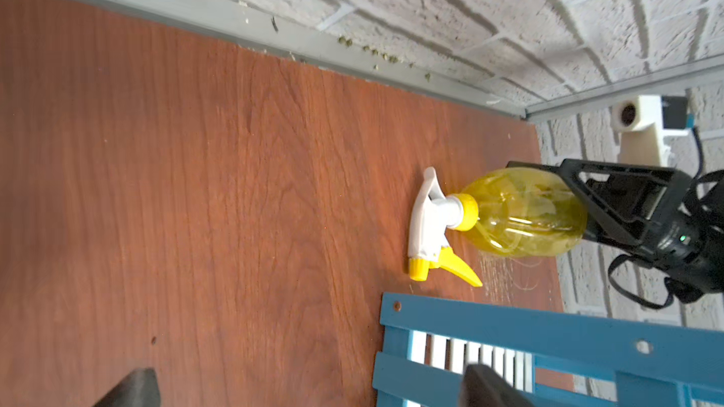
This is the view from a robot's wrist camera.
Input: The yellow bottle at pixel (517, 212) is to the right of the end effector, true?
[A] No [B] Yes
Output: B
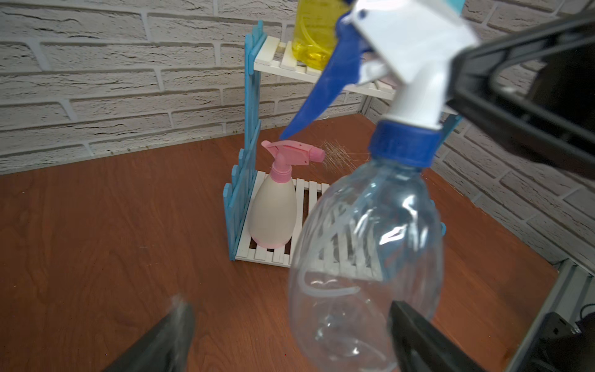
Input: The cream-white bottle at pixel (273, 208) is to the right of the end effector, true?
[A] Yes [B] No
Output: B
